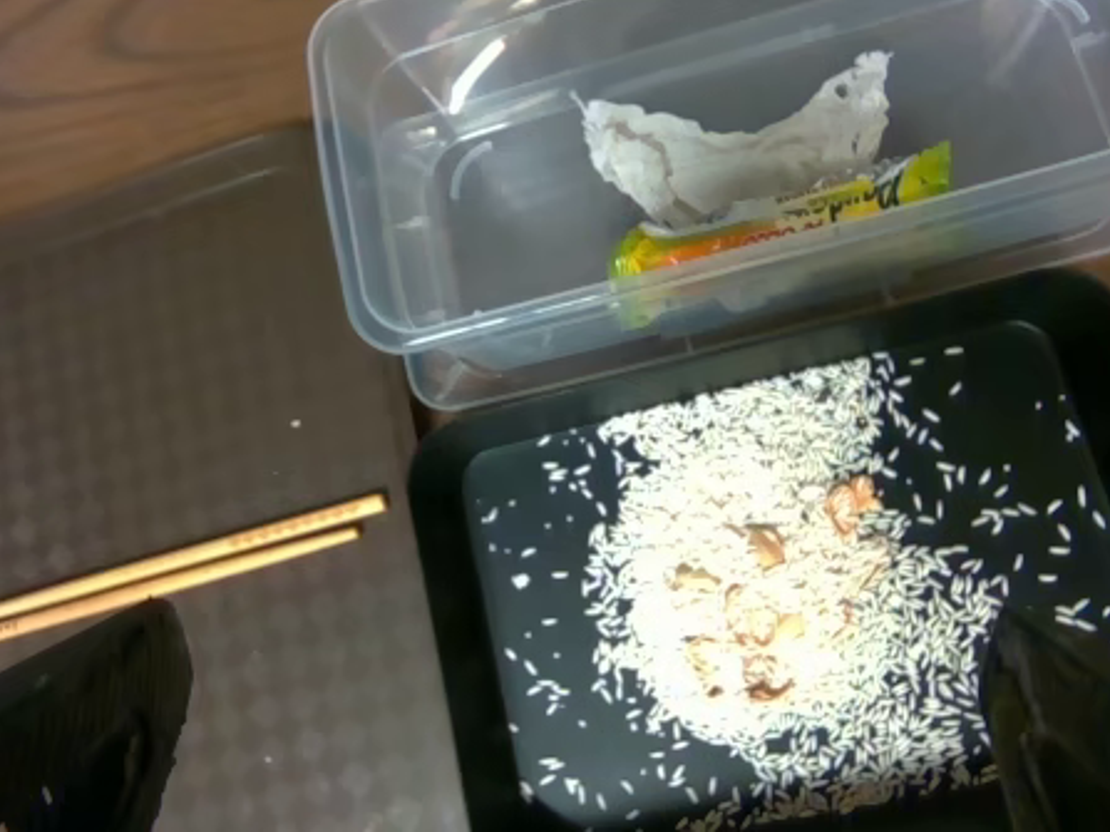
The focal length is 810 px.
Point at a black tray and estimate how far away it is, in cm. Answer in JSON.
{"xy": [1046, 319], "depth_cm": 31.7}
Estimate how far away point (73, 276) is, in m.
0.40
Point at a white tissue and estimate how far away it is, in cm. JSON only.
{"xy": [684, 170], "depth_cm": 33.0}
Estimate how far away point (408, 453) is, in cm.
35.5
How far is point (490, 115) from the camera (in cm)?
36.8
